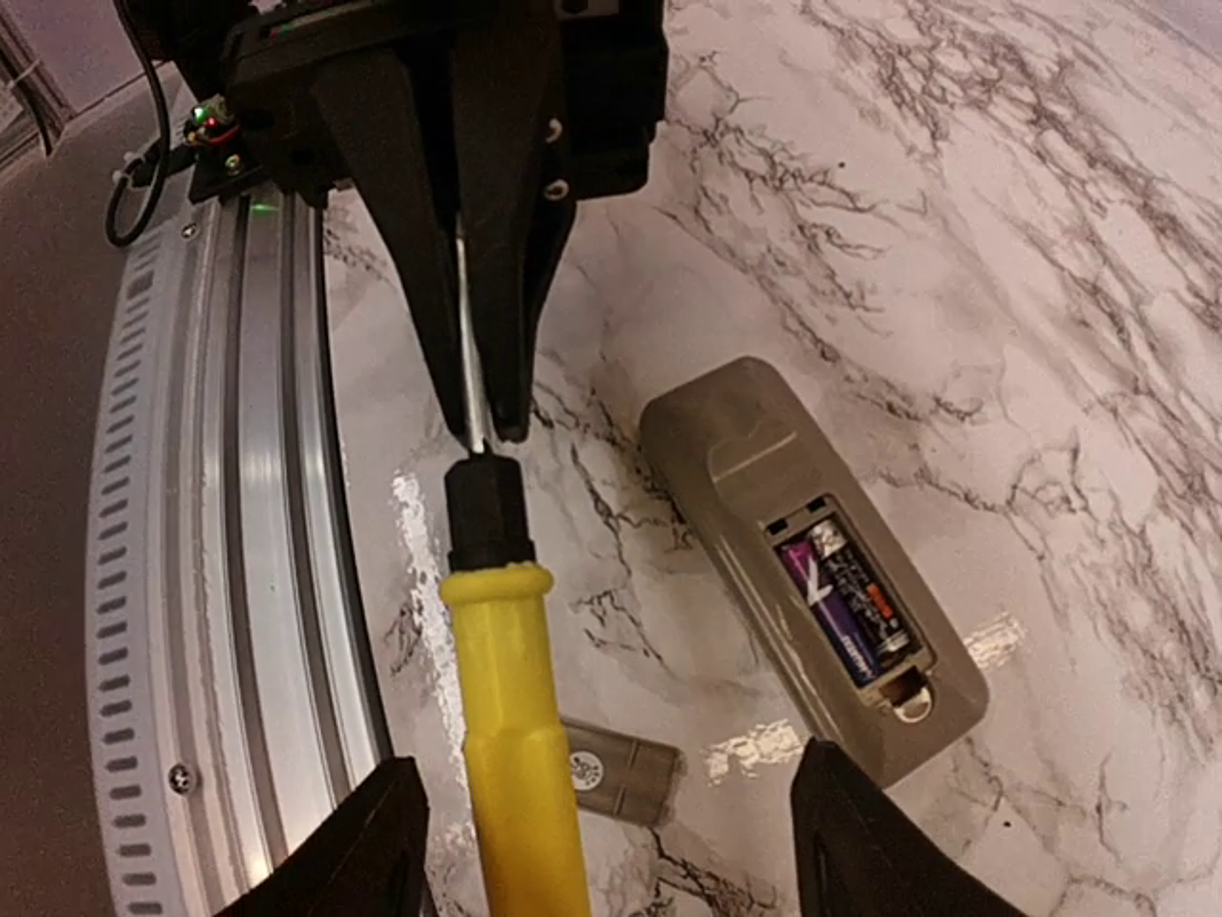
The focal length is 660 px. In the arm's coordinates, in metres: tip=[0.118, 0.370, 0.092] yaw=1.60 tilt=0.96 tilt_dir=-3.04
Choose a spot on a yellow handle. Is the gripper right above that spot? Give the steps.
Yellow handle: pixel (524, 801)
Spot straight below the gripper: (637, 780)
Offset right in the picture ≈ -0.013 m
Offset up in the picture ≈ -0.003 m
Picture right, in the arm's axes = (cos(yaw), sin(yaw)) = (cos(1.60), sin(1.60)) = (-0.029, 1.000)
Picture up, in the arm's axes = (-sin(yaw), cos(yaw)) = (-1.000, -0.029)
Move = offset right × picture right + offset up × picture up = -0.013 × (-0.029, 1.000) + (-0.003) × (-1.000, -0.029) = (0.003, -0.013) m
New position = tip + move = (0.118, 0.370) + (0.003, -0.013) = (0.121, 0.357) m
Length of the move = √(0.003² + (-0.013)²) = 0.013 m
Lined up (within 0.02 m)? 0.013 < 0.02, so yes
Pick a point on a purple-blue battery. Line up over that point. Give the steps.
Purple-blue battery: pixel (804, 564)
Spot straight below the gripper: (637, 780)
Offset right in the picture ≈ 0.047 m
Offset up in the picture ≈ 0.054 m
Picture right, in the arm's axes = (cos(yaw), sin(yaw)) = (cos(1.60), sin(1.60)) = (-0.029, 1.000)
Picture up, in the arm's axes = (-sin(yaw), cos(yaw)) = (-1.000, -0.029)
Move = offset right × picture right + offset up × picture up = 0.047 × (-0.029, 1.000) + 0.054 × (-1.000, -0.029) = (-0.055, 0.045) m
New position = tip + move = (0.118, 0.370) + (-0.055, 0.045) = (0.063, 0.415) m
Length of the move = √((-0.055)² + 0.045²) = 0.071 m
Lined up before the move (within 0.02 m)? 0.071 ≥ 0.02, so no
